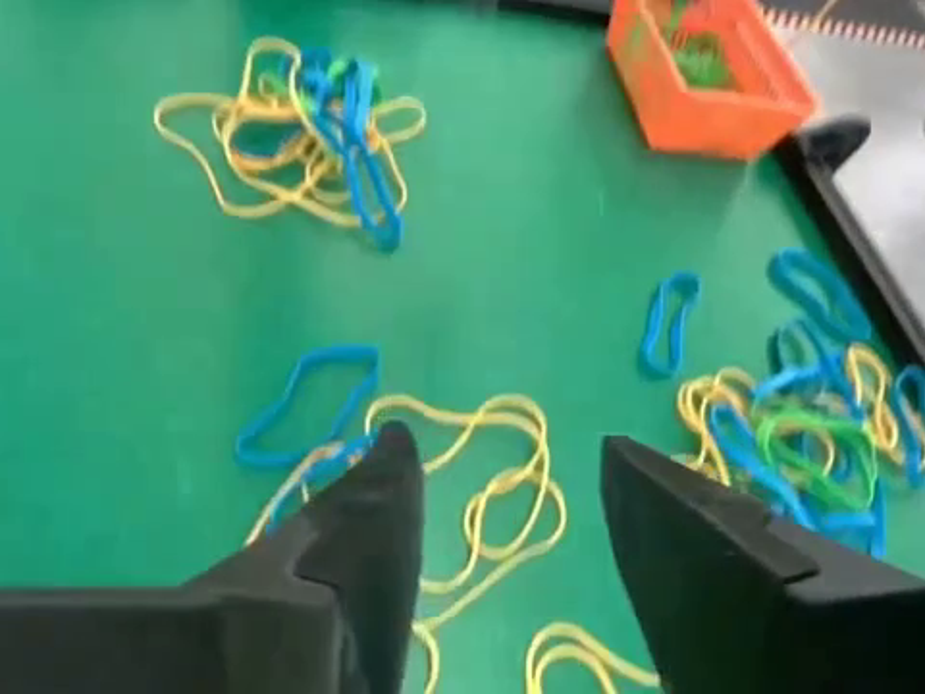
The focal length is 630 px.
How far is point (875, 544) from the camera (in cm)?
30.3
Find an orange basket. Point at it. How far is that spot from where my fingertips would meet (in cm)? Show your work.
Where the fingertips would meet: pixel (525, 457), depth ≈ 10.9 cm
Orange basket: pixel (727, 122), depth ≈ 41.8 cm
Ahead = object depth - fingertip depth = 41.8 - 10.9 = 30.9 cm
Right of the fingertips ≈ 16.6 cm
Down from the fingertips ≈ -17.1 cm
Distance = √(ahead² + right² + down²) = √(30.9² + 16.6² + (-17.1)²) = 39.0 cm
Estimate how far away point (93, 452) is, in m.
0.239
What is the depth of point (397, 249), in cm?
33.4
